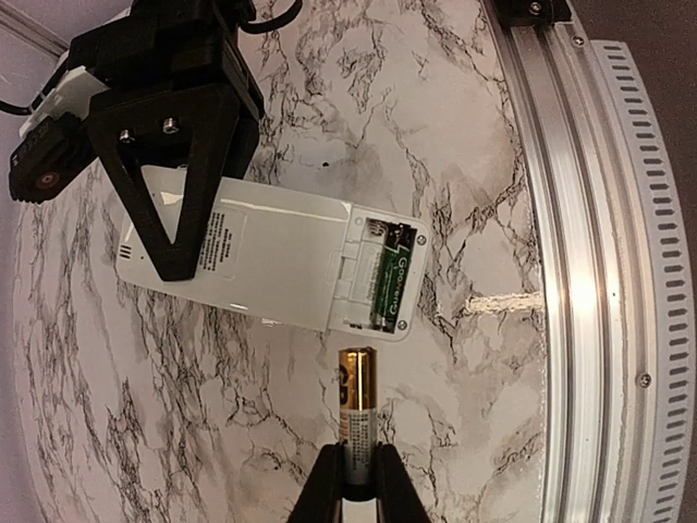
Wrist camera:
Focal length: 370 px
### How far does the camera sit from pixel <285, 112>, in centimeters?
~29.9 centimetres

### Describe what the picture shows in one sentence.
A gripper holds a gold-topped battery near a white handheld device with a green battery inside, while another black robotic gripper is positioned over the device on a work surface.

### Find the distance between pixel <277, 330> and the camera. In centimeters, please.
~27.8 centimetres

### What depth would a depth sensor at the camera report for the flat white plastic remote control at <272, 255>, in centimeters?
~14.5 centimetres

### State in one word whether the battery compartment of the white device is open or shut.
Open

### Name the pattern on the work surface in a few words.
White marble with dark veins

